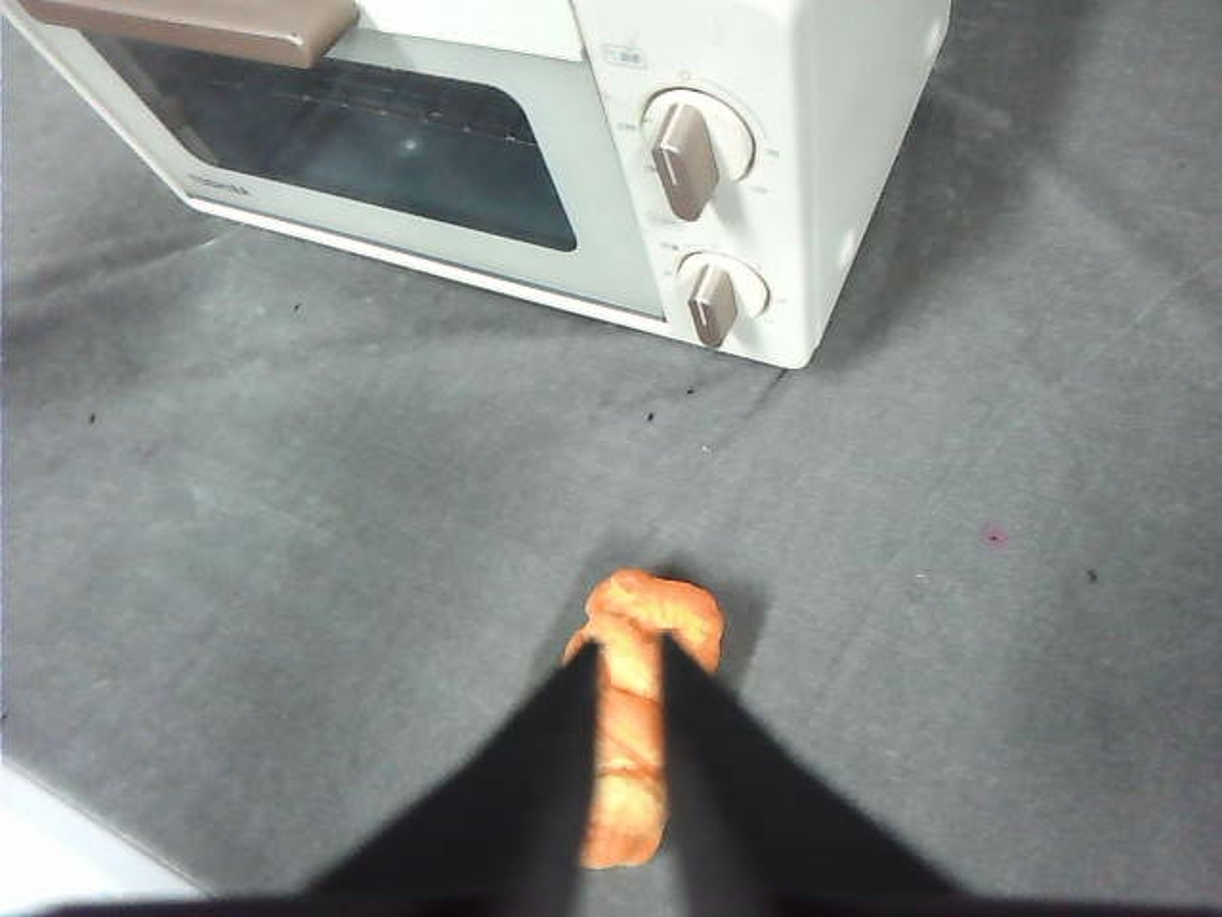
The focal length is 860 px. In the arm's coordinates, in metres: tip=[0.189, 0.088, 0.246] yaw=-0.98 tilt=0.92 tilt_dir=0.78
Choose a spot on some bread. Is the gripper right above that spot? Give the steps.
Bread: pixel (634, 606)
Going straight down, the gripper lands at: (777, 844)
Offset right in the image ≈ -0.043 m
Offset up in the image ≈ 0.078 m
Image right, in the arm's axes = (cos(yaw), sin(yaw)) = (cos(-0.98), sin(-0.98)) = (0.557, -0.830)
Image up, in the arm's axes = (-sin(yaw), cos(yaw)) = (0.830, 0.557)
Move = offset right * image right + offset up * image up = -0.043 * (0.557, -0.830) + 0.078 * (0.830, 0.557) = (0.041, 0.079) m
Target = tip + move = (0.189, 0.088) + (0.041, 0.079) = (0.230, 0.167) m
Distance to move = sqrt(0.041^2 + 0.079^2) = 0.089 m
Lined up (within 0.02 m)? 0.089 >= 0.02, so no
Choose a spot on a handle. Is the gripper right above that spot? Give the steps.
Handle: pixel (291, 33)
Going straight down, the gripper lands at: (777, 844)
Offset right in the image ≈ -0.112 m
Offset up in the image ≈ 0.209 m
Image right, in the arm's axes = (cos(yaw), sin(yaw)) = (cos(-0.98), sin(-0.98)) = (0.557, -0.830)
Image up, in the arm's axes = (-sin(yaw), cos(yaw)) = (0.830, 0.557)
Move = offset right * image right + offset up * image up = -0.112 * (0.557, -0.830) + 0.209 * (0.830, 0.557) = (0.111, 0.209) m
Target = tip + move = (0.189, 0.088) + (0.111, 0.209) = (0.300, 0.297) m
Distance to move = sqrt(0.111^2 + 0.209^2) = 0.237 m
Lined up (within 0.02 m)? 0.237 >= 0.02, so no
